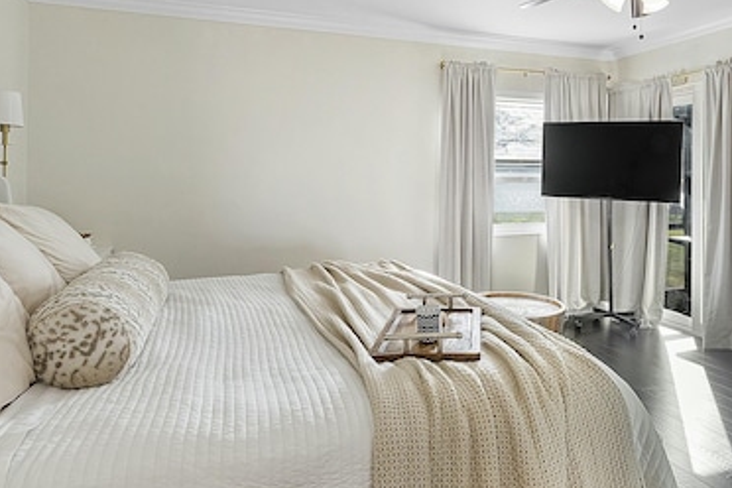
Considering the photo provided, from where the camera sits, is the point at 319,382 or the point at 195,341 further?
the point at 195,341

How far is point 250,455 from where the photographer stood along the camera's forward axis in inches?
51.1

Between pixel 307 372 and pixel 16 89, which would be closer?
pixel 307 372

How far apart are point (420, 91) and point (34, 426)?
3.71 m

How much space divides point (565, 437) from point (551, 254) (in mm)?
3548

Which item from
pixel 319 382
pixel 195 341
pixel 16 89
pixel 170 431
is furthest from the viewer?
pixel 16 89

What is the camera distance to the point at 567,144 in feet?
14.6

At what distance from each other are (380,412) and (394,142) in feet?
10.8

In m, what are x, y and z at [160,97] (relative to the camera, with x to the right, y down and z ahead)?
(-1.40, -1.03, 3.95)

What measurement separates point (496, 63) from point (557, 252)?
5.80 ft

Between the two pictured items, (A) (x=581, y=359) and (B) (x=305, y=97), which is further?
(B) (x=305, y=97)

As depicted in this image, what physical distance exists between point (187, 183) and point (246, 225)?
498 mm

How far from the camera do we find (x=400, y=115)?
4.43 m

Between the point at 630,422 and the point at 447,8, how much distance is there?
315cm

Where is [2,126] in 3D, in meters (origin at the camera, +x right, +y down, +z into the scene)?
(-1.85, -0.62, 3.07)

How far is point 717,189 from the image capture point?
3.86 metres

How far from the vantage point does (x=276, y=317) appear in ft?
7.70

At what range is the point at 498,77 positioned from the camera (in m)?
4.67

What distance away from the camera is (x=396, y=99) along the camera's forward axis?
4409 mm

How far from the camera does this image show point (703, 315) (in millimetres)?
4077

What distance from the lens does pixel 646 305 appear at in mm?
4657

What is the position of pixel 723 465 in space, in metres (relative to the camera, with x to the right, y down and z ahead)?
(1.59, 0.98, 2.39)

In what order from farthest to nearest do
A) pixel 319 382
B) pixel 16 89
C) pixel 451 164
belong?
pixel 451 164 > pixel 16 89 > pixel 319 382
